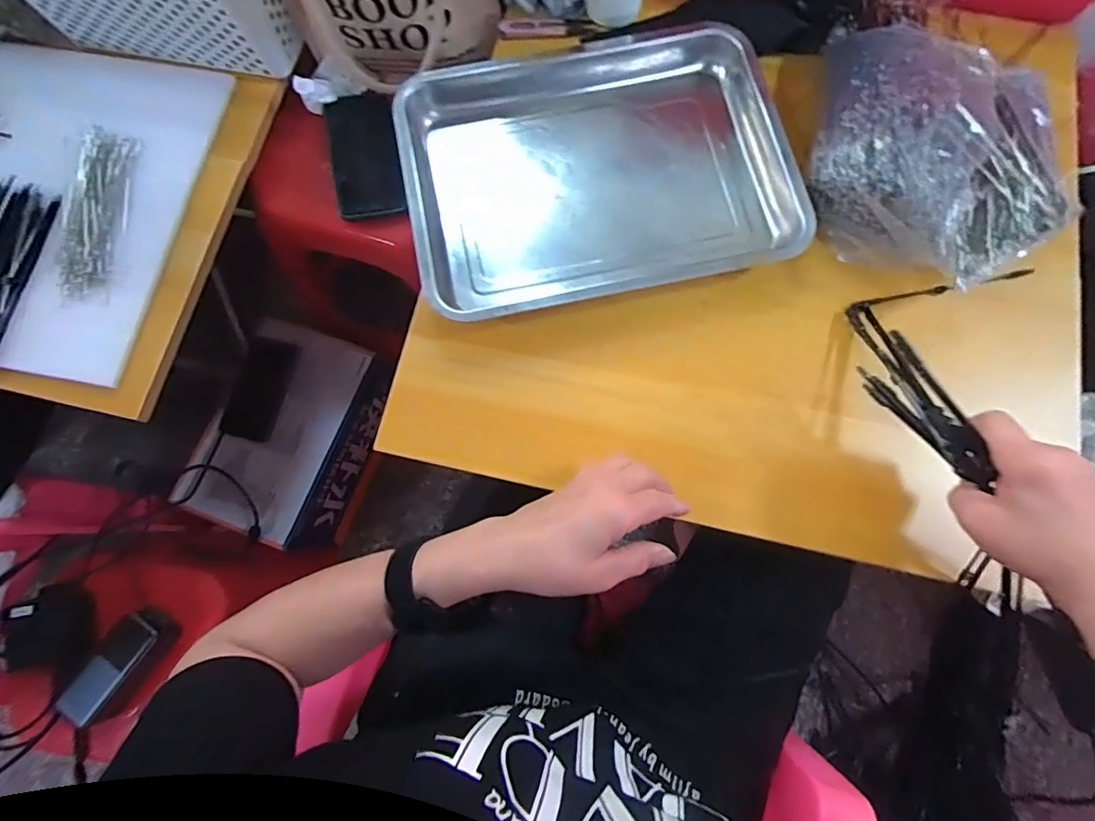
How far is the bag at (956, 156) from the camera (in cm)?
45.5
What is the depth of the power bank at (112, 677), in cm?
61.8
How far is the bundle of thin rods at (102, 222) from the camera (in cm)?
54.5
